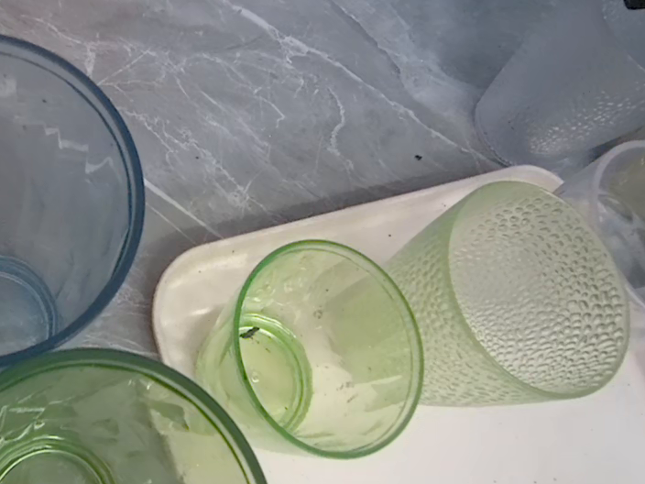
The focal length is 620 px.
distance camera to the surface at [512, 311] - 24.5 centimeters
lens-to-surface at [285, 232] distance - 31.5 centimeters
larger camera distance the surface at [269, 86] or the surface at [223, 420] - the surface at [269, 86]
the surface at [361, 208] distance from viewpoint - 34.0 centimeters
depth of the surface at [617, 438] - 38.1 centimeters
